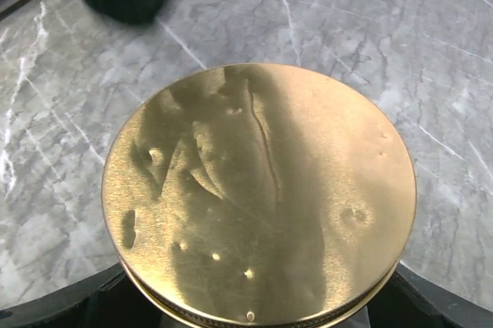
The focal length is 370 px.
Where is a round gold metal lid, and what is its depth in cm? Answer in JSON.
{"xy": [260, 190], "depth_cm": 9.4}
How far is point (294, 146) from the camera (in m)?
0.100
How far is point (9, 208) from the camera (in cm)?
15.3
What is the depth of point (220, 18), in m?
0.228
